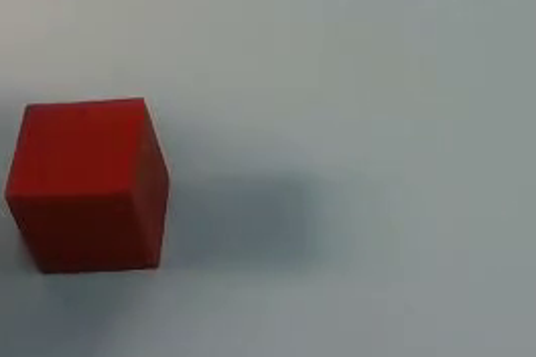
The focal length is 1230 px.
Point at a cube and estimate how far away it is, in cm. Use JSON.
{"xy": [88, 185], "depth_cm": 46.3}
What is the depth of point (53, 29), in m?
0.607
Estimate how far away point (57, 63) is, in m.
0.591
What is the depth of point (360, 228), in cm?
50.3
